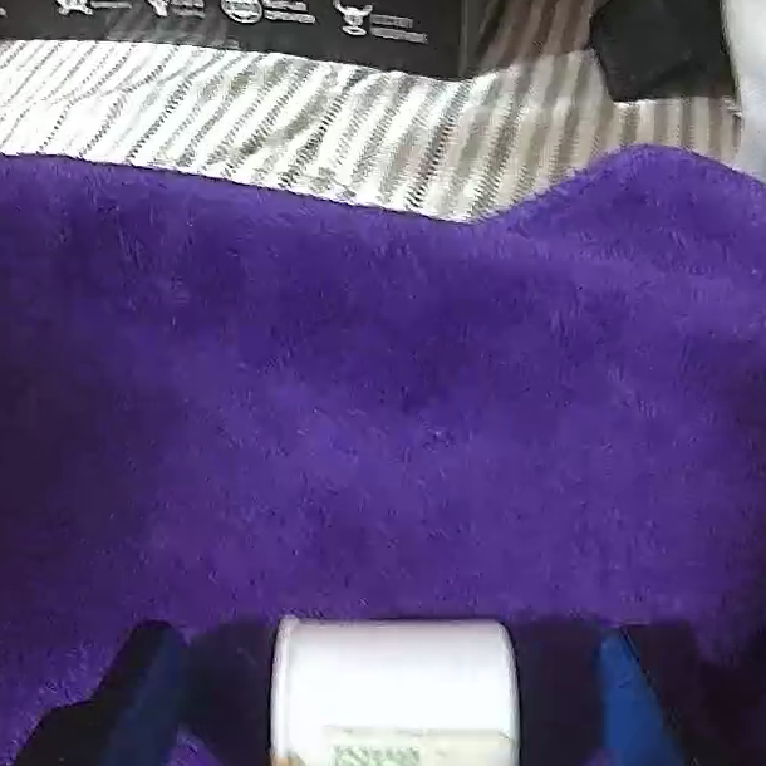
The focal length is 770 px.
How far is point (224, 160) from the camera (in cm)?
19.0
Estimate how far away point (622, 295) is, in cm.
11.9
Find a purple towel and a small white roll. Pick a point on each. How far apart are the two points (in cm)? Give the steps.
Purple towel: at (47, 407), depth ~ 14.7 cm
Small white roll: at (394, 720), depth ~ 9.5 cm
Offset in the image plane ~ 8.3 cm
Depth offset = 14.7 - 9.5 = 5.2 cm
Total distance = sqrt(offset in the image plane**2 + depth offset**2) = sqrt(8.3**2 + 5.2**2) = 9.8 cm
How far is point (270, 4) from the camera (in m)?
0.195
